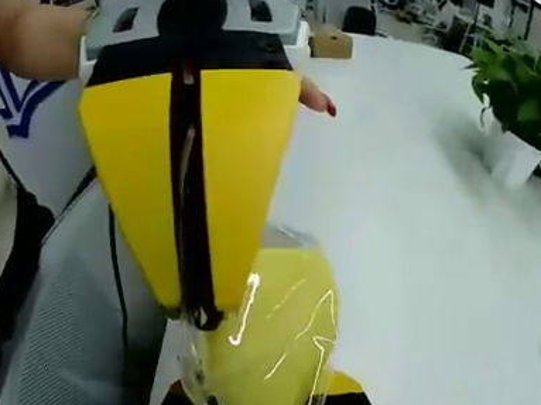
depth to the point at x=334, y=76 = 0.921 metres
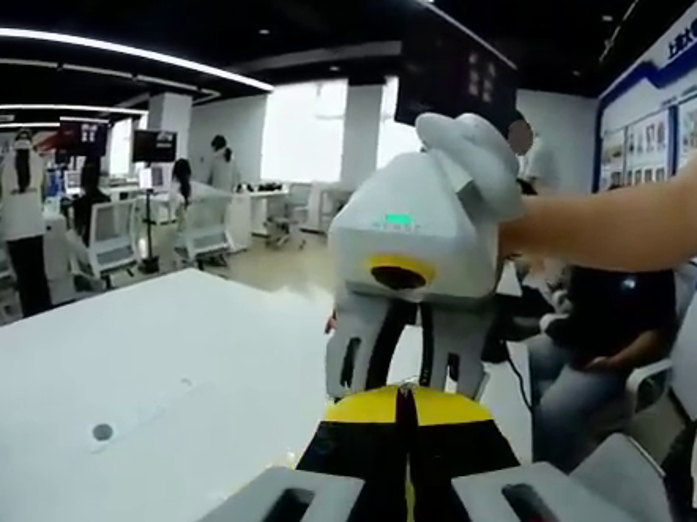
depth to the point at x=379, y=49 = 3.718 metres
